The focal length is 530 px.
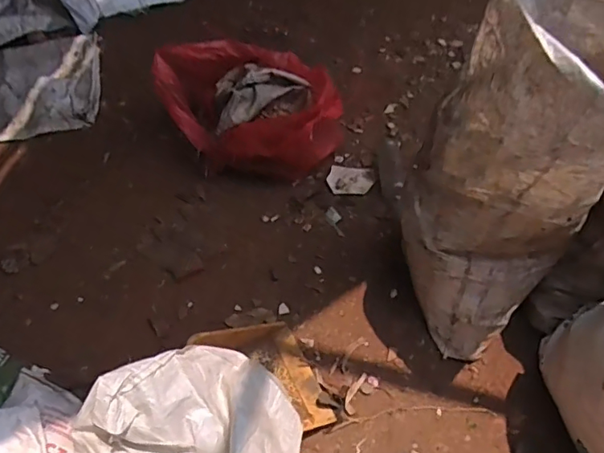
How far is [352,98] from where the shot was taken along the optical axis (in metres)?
1.78

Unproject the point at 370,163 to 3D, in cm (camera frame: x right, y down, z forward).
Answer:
(20.8, -19.1, 160.6)

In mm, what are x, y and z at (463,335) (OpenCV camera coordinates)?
(372, 252, 1226)

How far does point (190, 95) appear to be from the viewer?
5.038 ft

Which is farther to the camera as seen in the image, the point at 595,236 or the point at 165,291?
the point at 165,291

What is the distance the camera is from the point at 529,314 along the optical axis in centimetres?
125.0

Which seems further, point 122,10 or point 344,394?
point 122,10

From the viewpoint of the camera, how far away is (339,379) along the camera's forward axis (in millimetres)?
1224

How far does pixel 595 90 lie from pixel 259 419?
813 millimetres

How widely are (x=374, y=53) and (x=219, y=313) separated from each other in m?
1.13

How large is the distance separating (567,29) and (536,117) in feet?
1.12

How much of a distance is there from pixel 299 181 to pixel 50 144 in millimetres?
816

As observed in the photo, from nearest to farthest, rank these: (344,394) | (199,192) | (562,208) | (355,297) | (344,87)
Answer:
(562,208) < (344,394) < (355,297) < (199,192) < (344,87)

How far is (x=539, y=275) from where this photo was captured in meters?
1.16

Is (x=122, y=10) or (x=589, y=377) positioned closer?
(x=589, y=377)

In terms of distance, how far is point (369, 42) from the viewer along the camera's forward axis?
1959 mm

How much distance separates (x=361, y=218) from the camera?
1.50 m

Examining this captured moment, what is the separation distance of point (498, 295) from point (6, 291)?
48.52 inches

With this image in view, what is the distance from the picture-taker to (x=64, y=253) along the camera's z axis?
1.48 meters

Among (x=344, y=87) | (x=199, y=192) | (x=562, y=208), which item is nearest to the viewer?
(x=562, y=208)

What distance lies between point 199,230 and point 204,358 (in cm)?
52.0

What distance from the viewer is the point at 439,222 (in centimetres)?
108.7

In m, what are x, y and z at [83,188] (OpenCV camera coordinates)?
(-0.656, -0.115, 1.583)
